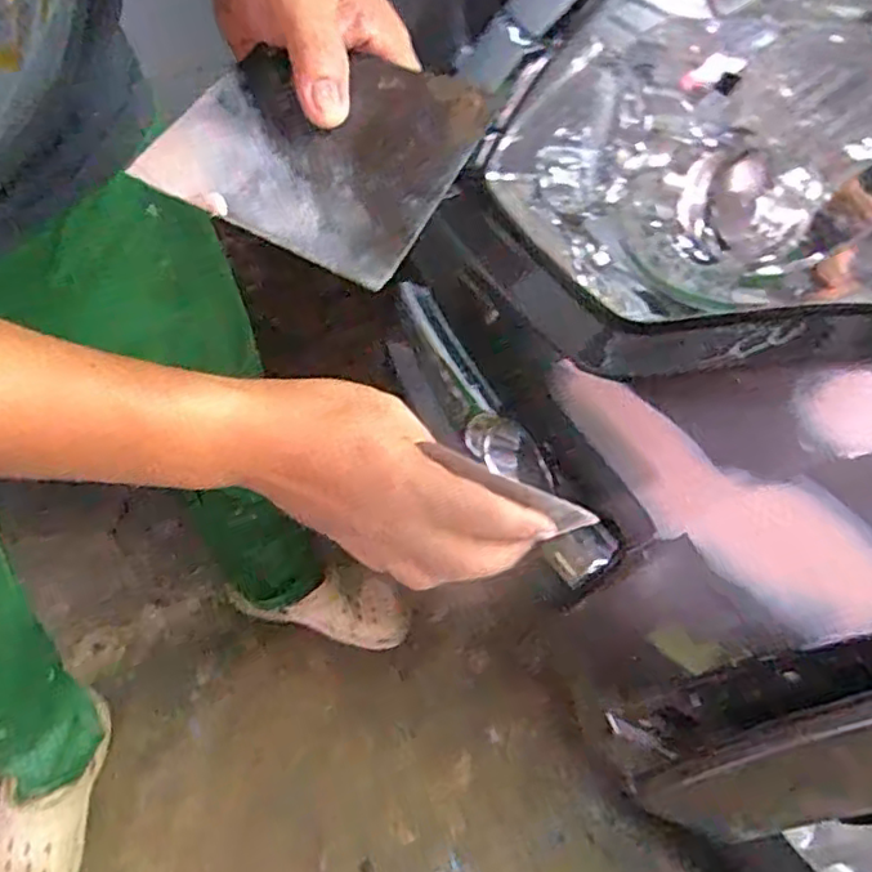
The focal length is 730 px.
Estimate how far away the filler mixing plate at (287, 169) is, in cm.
30.1
